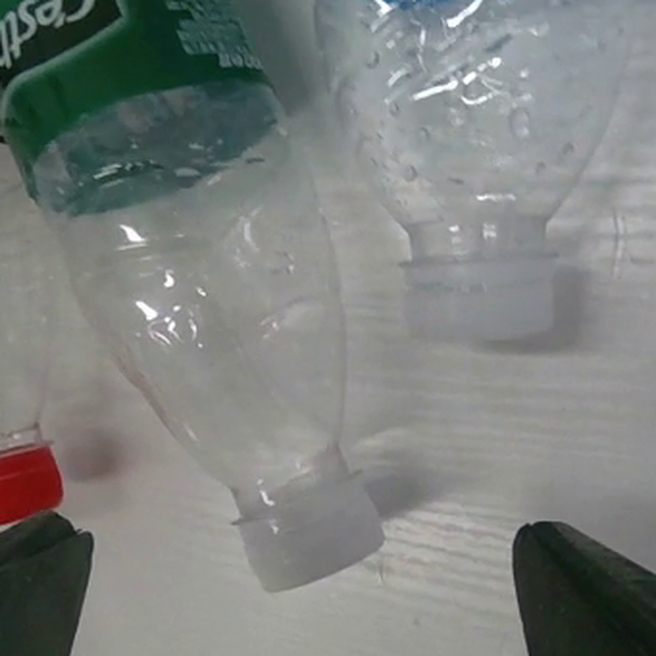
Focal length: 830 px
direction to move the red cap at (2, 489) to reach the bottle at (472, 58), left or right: right
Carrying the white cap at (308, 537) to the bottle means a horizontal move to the right in the frame.
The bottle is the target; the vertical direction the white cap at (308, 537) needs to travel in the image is up.
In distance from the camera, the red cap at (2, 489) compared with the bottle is farther.
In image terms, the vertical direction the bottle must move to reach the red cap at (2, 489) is down.
